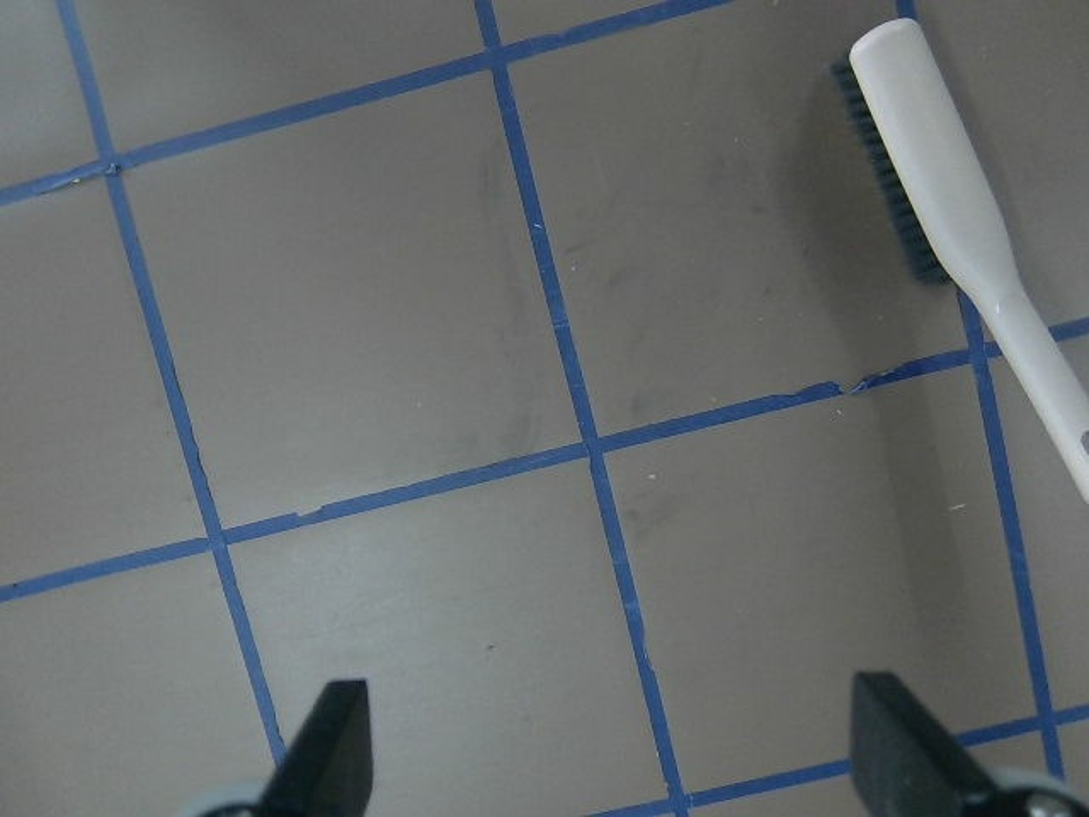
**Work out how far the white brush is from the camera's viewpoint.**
Approx. 415 millimetres.

